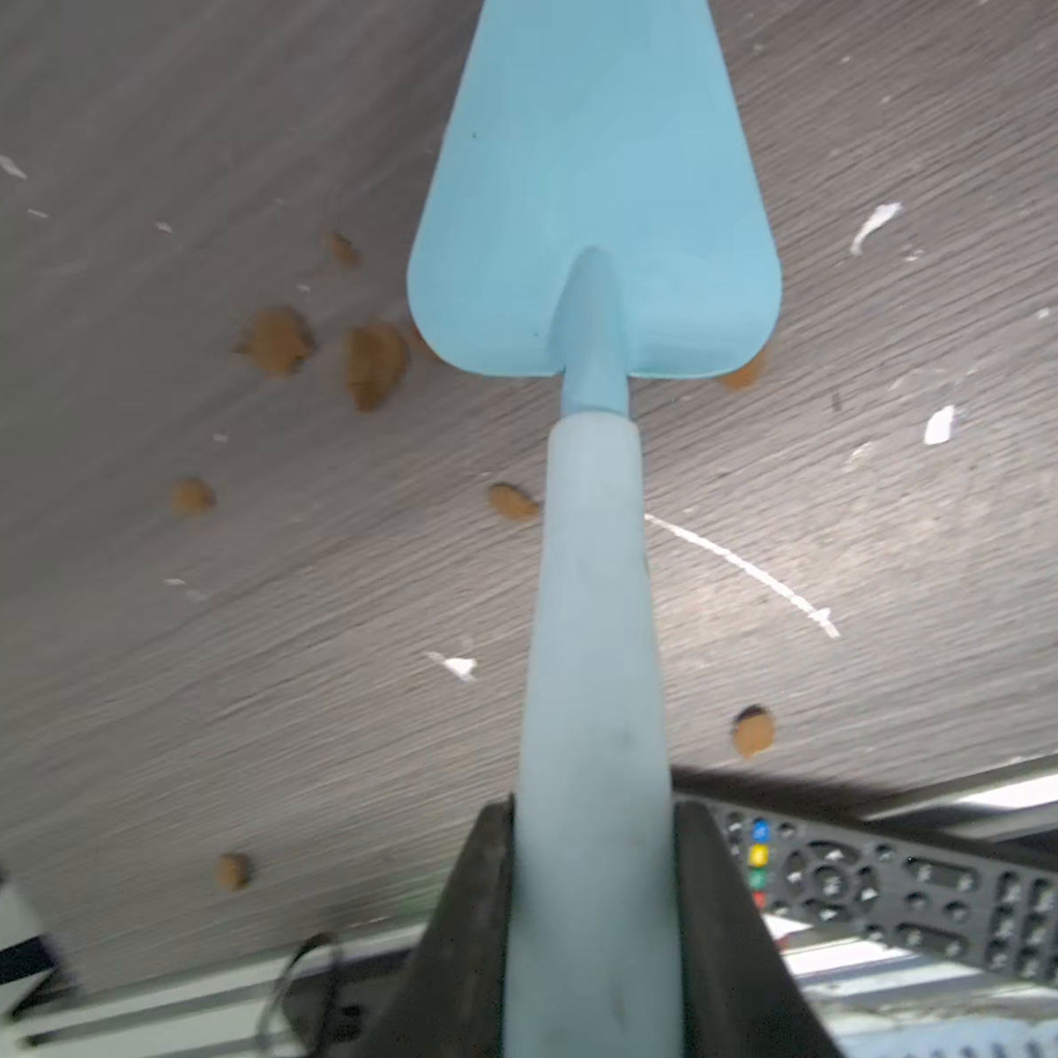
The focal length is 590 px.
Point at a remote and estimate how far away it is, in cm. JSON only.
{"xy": [1028, 916], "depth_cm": 19.1}
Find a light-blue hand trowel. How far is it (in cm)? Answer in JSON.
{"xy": [593, 266], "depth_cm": 11.1}
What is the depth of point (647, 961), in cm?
6.3
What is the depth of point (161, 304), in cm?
22.1
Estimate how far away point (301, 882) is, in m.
0.28
